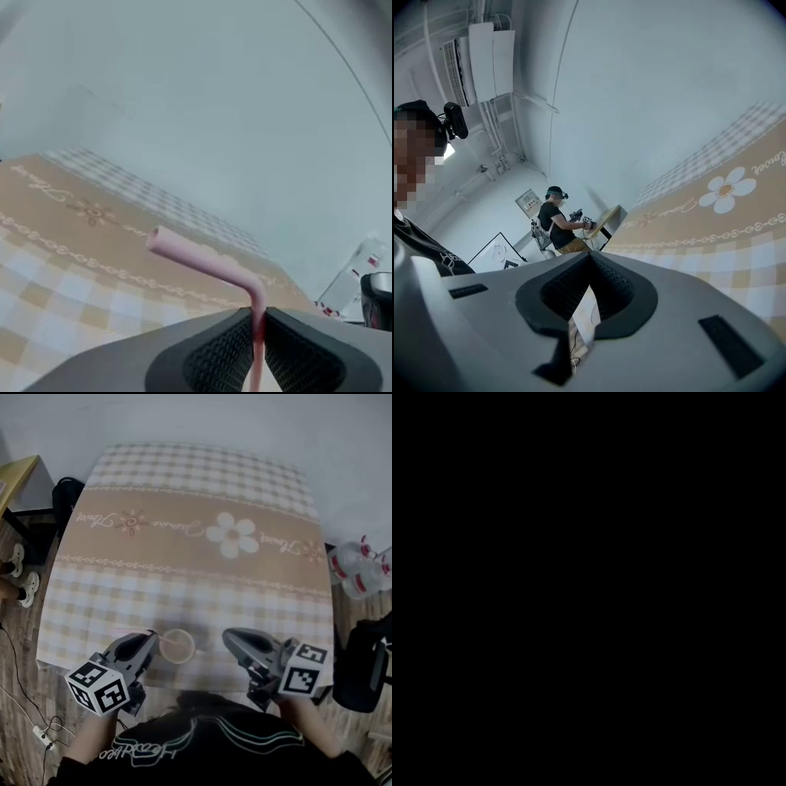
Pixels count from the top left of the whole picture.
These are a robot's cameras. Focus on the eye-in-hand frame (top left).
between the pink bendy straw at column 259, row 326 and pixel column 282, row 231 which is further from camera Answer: pixel column 282, row 231
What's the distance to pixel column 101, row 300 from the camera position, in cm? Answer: about 21cm
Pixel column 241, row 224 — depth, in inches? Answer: about 38in
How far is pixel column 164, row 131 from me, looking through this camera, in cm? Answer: about 77cm
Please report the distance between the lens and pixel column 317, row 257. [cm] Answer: about 116cm
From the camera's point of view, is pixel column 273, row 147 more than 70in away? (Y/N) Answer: N
